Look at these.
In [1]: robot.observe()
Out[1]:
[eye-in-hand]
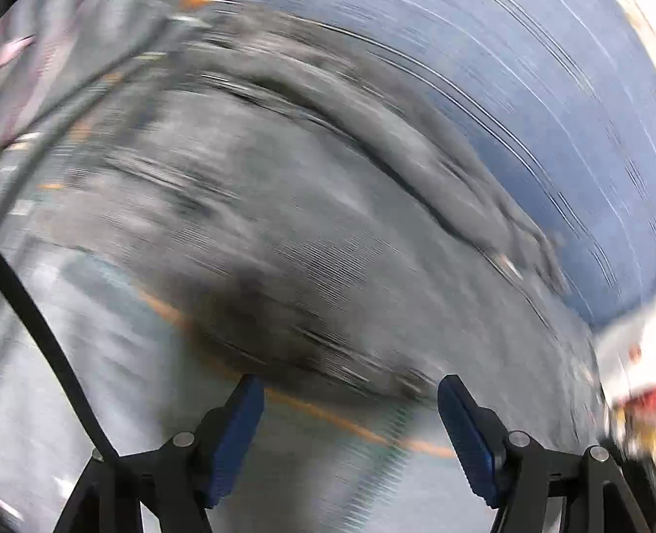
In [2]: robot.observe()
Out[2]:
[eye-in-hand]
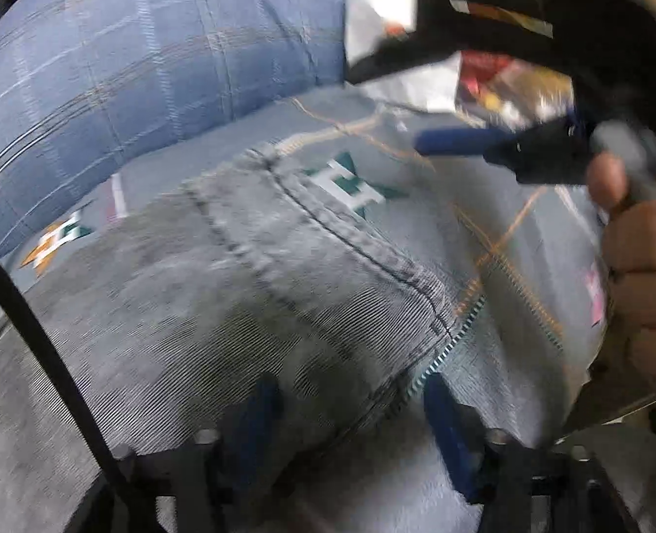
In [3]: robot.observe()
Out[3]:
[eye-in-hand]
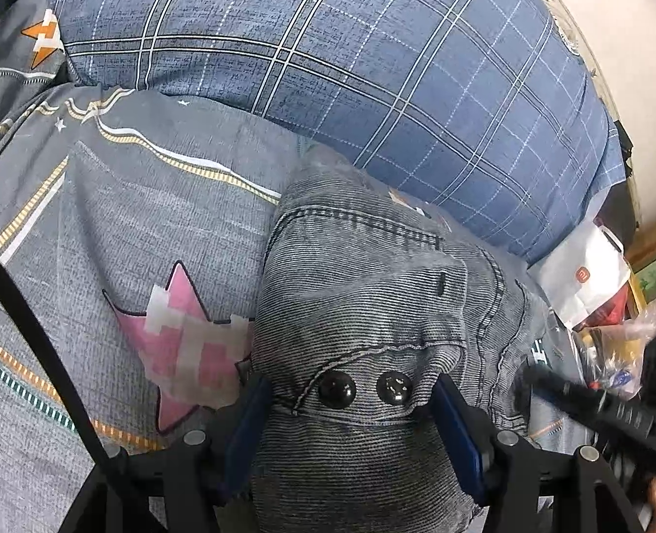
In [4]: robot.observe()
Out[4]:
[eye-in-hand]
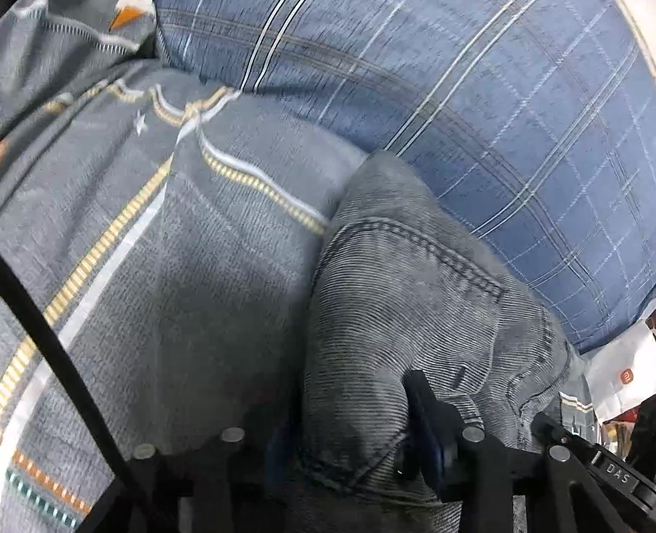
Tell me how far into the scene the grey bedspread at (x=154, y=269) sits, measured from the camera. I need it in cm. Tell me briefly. Close to 11.4cm.
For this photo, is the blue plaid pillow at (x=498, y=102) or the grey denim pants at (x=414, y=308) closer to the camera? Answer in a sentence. It looks like the grey denim pants is nearer.
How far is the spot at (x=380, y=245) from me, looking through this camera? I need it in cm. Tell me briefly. About 12.0cm.
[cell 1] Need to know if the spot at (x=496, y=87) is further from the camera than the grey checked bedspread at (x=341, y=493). Yes
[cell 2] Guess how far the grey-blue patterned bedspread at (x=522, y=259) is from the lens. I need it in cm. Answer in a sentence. It's 20.4cm away.
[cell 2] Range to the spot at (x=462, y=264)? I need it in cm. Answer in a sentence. The spot at (x=462, y=264) sits about 19.0cm away.
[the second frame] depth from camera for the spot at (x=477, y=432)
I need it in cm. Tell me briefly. Approximately 7.1cm.
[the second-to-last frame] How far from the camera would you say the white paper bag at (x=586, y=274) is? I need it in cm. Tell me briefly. 46.2cm, roughly.
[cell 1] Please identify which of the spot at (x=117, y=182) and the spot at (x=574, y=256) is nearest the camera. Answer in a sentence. The nearer one is the spot at (x=117, y=182).
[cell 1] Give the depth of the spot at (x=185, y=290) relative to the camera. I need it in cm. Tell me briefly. Looks like 14.0cm.
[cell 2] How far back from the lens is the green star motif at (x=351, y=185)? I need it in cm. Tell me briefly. Roughly 22.9cm.
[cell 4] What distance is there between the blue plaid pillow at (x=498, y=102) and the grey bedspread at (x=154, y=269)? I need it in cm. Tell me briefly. roughly 31.1cm
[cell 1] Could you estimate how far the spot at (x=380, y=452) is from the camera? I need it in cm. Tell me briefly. Maybe 15.8cm.
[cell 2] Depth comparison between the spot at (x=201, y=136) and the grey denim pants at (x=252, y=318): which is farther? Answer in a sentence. The spot at (x=201, y=136) lies farther out.
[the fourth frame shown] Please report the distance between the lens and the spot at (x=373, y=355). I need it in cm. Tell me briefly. 9.5cm.
